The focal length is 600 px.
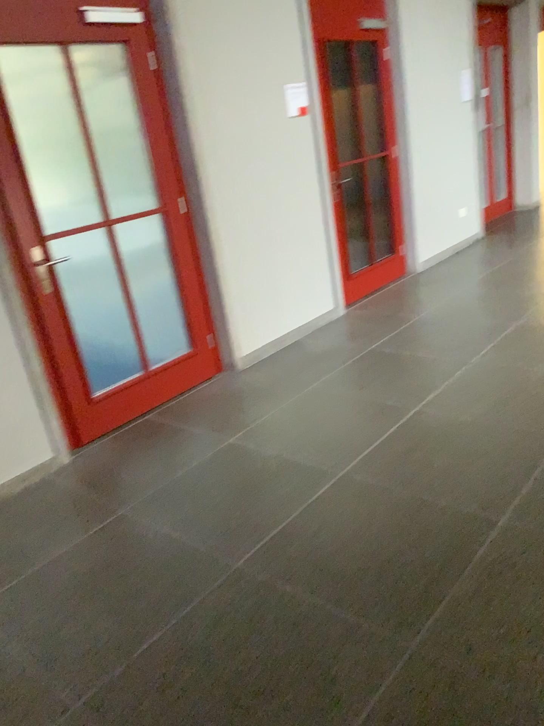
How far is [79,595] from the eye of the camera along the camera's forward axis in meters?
2.14

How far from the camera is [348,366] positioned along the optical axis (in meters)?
3.79

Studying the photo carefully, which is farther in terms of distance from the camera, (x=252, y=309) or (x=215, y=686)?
(x=252, y=309)

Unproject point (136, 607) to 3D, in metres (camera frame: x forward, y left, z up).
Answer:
(2.04, 0.46, -0.85)

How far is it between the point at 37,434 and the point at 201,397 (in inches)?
40.2

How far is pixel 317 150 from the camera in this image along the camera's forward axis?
4.48 meters

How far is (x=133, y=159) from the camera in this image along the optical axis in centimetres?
355

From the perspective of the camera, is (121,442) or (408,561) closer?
(408,561)

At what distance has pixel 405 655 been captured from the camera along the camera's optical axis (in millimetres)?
1688

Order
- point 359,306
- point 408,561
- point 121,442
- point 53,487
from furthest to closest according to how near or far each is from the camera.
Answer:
point 359,306 → point 121,442 → point 53,487 → point 408,561

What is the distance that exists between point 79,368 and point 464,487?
6.59 ft

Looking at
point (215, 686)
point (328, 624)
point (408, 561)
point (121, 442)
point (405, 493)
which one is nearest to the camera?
point (215, 686)

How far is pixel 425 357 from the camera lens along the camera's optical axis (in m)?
3.72

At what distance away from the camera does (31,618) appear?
2.07 metres

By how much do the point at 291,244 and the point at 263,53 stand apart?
1262 mm

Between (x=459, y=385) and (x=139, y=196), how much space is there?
7.22 ft

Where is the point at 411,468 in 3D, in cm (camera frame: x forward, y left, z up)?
(259, -61, -49)

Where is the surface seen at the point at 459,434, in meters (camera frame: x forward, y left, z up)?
(2.79, -0.87, -0.37)

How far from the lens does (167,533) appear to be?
241 cm

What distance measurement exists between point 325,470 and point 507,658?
1.17 meters

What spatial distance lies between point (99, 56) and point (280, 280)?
1.87 meters

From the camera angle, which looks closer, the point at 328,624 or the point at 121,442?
the point at 328,624

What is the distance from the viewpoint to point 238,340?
403 cm
